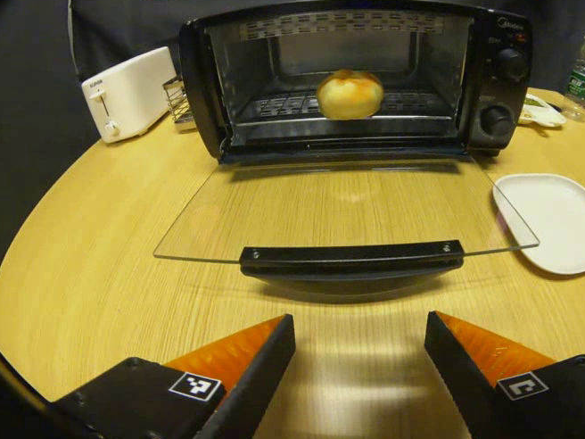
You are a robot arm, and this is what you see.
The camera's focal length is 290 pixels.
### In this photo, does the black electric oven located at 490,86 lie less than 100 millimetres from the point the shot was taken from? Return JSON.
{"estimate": false}

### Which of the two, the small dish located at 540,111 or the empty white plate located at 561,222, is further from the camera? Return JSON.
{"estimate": "small dish"}

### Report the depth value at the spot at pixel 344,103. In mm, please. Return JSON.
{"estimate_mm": 224}

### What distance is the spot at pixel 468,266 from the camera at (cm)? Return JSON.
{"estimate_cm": 17.4}

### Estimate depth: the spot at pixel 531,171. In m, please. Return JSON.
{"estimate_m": 0.220}

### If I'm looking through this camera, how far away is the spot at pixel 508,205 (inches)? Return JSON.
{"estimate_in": 7.7}

